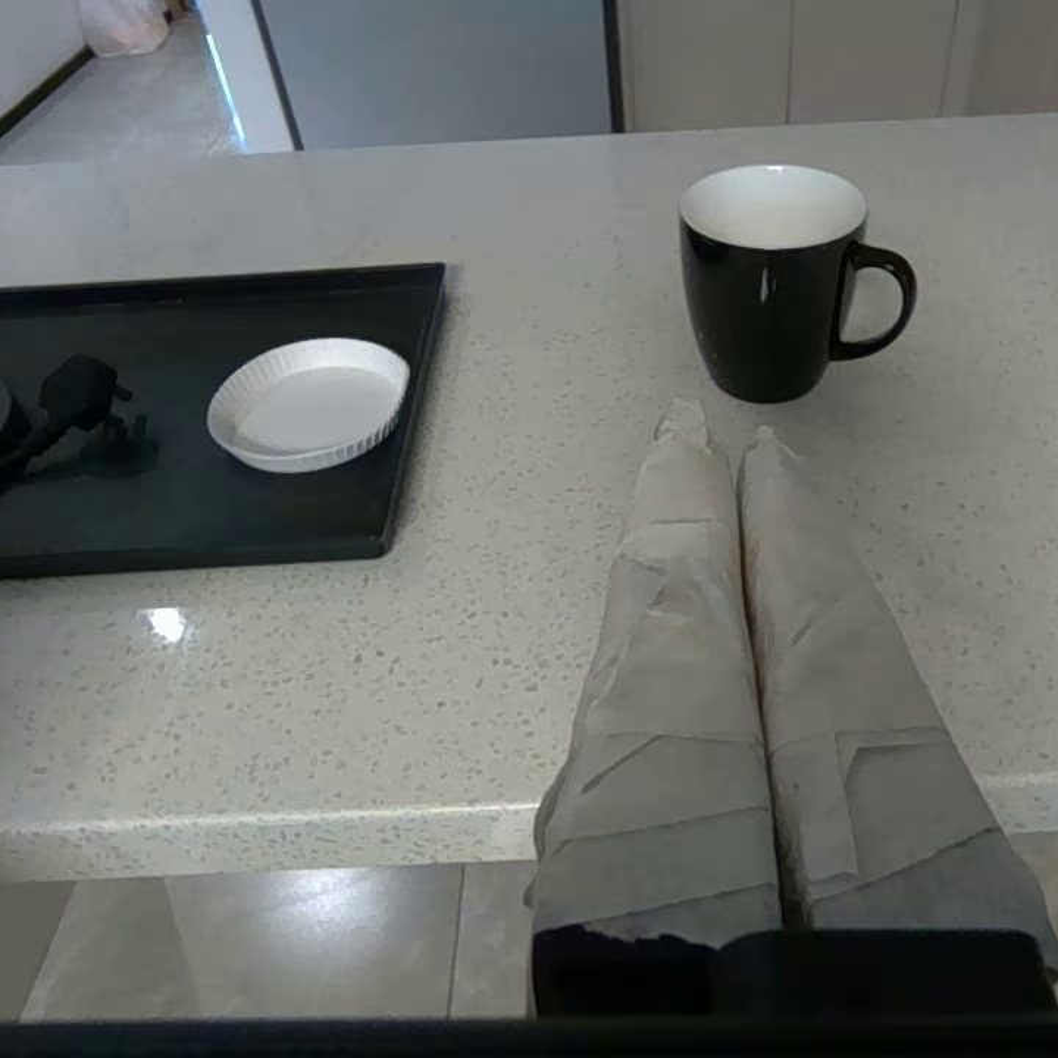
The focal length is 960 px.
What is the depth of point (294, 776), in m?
0.347
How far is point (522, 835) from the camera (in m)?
0.343
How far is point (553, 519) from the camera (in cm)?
42.9
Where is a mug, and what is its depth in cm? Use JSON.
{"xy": [776, 287], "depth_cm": 42.8}
